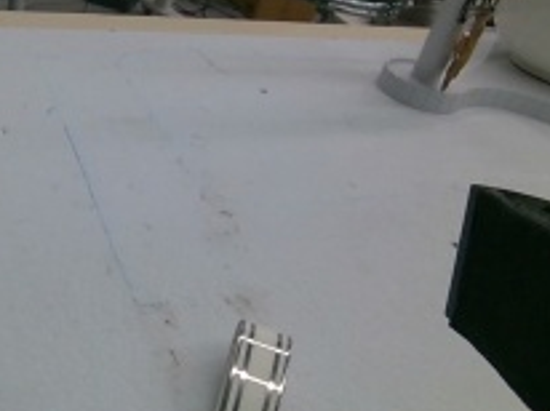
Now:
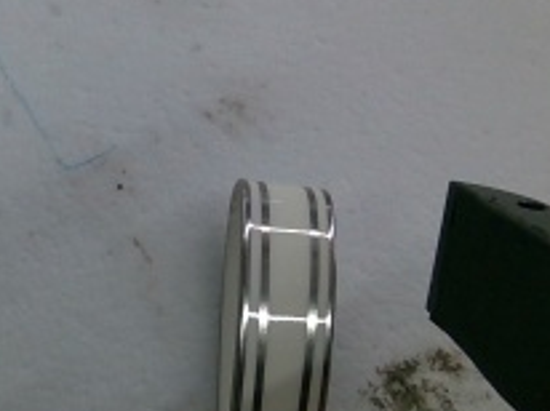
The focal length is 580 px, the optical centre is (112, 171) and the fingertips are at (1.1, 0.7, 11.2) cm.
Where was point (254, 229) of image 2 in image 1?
[244, 340]
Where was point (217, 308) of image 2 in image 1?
[215, 397]
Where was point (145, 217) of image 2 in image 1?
[180, 341]
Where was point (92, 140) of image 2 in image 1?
[156, 294]
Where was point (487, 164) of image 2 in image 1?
[396, 375]
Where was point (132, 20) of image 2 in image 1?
[192, 243]
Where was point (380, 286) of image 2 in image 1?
out of view
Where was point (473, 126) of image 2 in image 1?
[394, 351]
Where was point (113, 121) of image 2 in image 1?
[171, 289]
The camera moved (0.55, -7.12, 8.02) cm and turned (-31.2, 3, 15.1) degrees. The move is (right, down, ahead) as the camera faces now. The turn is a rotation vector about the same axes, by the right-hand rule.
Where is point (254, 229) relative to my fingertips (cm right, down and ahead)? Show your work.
Same point in image 1: (244, 340)
Lens distortion: small
Without the rotation = (244, 340) rotated by (31.2, -3, -15.1) degrees = (210, -17)
Disparity in y = -17 − 229 = -246 px
Pixels from centre = -17 − 171 = -188 px
Depth = (focal length × move down − pixels from centre × move ahead) / disparity = (580 × (-7.12) − (-188) × 8.02) / (-246) = (-4129.6 − (-1507.76)) / (-246) = -2621.84 / (-246) = 10.7 cm
Right of the camera = (x − centre x) × depth / focal length = (254 − 112) × 10.7 / 580 = 2.6 cm
Down from the camera = (y − centre y) × depth / focal length = (229 − 171) × 10.7 / 580 = 1.1 cm
From the fingertips = (right, down, depth) − fingertips = (2.6, 1.1, 10.7) − (1.1, 0.7, 11.2) = (1.5, 0.4, -0.5) cm
Would the fingertips close on that exact spot? yes
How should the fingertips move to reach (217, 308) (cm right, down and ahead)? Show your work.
Same point in image 1: (215, 397)
Lens distortion: small
Without the rotation = (215, 397) rotated by (31.2, -3, -15.1) degrees = (191, 44)
Disparity in y = 44 − 308 = -264 px
Pixels from centre = 44 − 171 = -127 px
Depth = (focal length × move down − pixels from centre × move ahead) / disparity = (580 × (-7.12) − (-127) × 8.02) / (-264) = (-4129.6 − (-1018.54)) / (-264) = -3111.06 / (-264) = 11.8 cm
Right of the camera = (x − centre x) × depth / focal length = (217 − 112) × 11.8 / 580 = 2.1 cm
Down from the camera = (y − centre y) × depth / focal length = (308 − 171) × 11.8 / 580 = 2.8 cm
From the fingertips = (right, down, depth) − fingertips = (2.1, 2.8, 11.8) − (1.1, 0.7, 11.2) = (1.0, 2.1, 0.6) cm
Would the fingertips close on that exact spot? no
